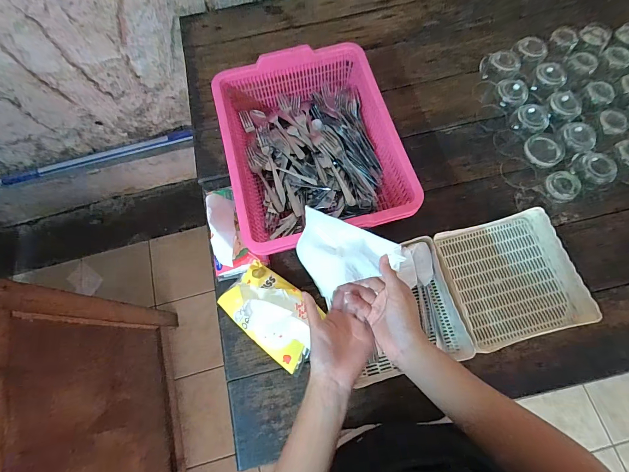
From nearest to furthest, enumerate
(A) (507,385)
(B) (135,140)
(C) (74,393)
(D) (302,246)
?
1. (D) (302,246)
2. (A) (507,385)
3. (C) (74,393)
4. (B) (135,140)

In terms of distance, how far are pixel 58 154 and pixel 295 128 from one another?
3.832 feet

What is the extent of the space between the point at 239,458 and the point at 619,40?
42.23 inches

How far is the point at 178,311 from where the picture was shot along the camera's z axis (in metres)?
1.288

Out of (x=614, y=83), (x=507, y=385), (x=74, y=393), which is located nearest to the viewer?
(x=507, y=385)

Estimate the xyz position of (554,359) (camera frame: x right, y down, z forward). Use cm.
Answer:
(39.2, 20.1, 52.5)

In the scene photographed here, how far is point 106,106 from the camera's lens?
113.6cm

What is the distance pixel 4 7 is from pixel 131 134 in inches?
20.80

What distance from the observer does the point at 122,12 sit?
2.859 feet

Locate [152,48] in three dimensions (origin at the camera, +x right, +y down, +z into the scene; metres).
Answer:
(-0.502, -0.578, 0.994)

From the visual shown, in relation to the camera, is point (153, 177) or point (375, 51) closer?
point (375, 51)

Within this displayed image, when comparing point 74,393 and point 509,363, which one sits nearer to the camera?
point 509,363

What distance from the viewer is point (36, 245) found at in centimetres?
143.6

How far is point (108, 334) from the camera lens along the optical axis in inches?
34.66

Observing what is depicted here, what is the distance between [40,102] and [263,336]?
1161 mm

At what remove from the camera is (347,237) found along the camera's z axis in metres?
0.411

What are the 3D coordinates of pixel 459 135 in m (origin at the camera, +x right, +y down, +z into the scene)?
(0.317, -0.220, 0.702)

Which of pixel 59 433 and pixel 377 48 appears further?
pixel 377 48

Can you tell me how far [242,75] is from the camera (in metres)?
0.634

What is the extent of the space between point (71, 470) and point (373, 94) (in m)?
0.967

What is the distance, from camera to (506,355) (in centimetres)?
55.2

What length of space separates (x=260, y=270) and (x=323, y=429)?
1.013ft

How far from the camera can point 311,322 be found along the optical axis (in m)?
0.396
